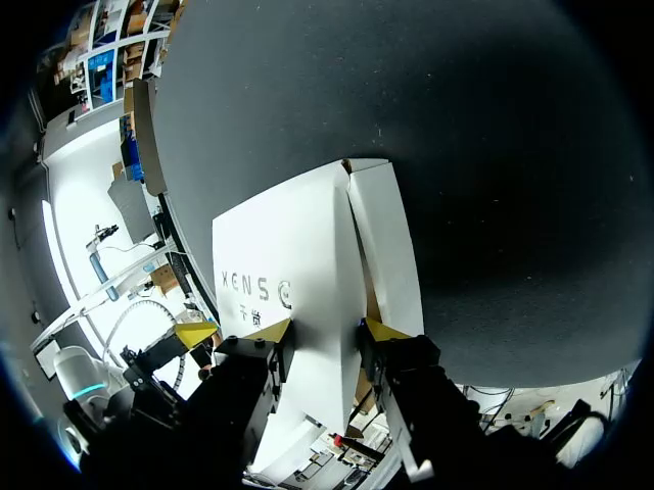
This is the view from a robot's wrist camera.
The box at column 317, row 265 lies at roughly 3.9in from the camera.
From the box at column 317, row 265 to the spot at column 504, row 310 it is 4.6in.
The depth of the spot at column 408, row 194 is 4.4in.
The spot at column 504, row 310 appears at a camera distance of 3.7in.
